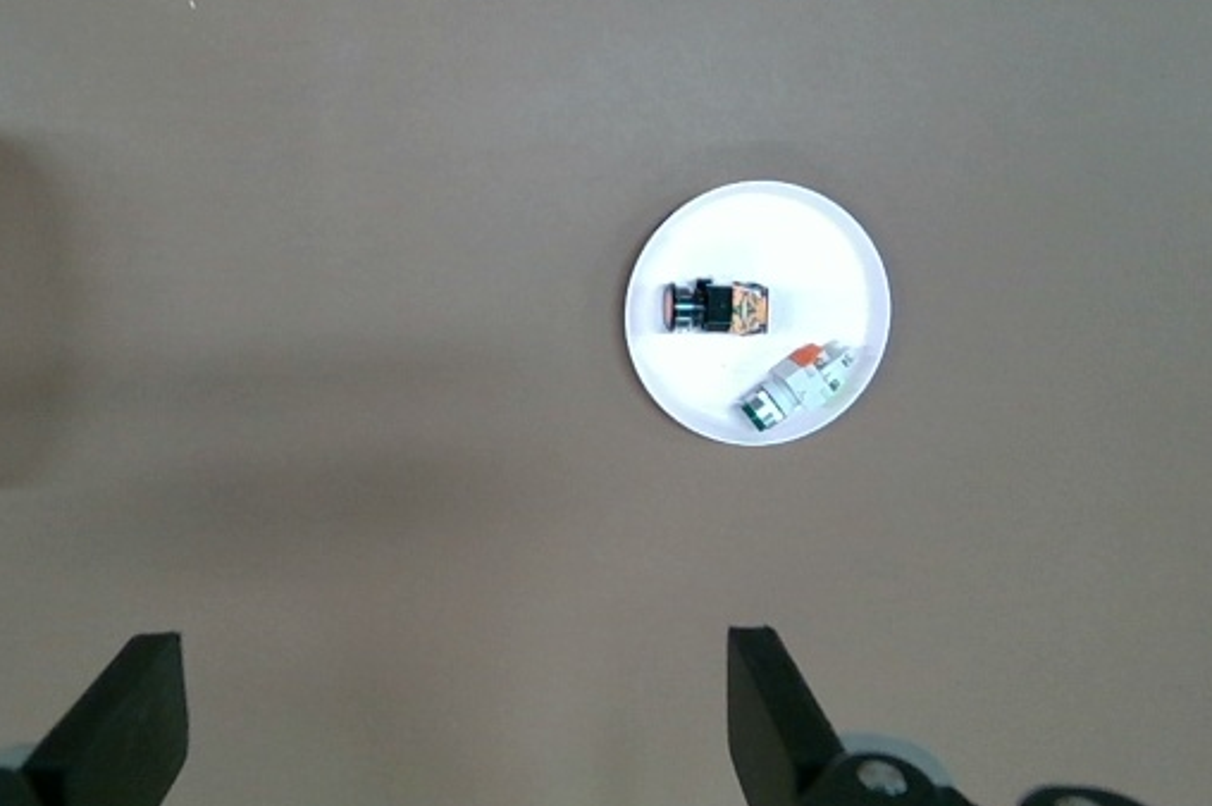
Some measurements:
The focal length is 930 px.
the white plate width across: 18.3 cm.
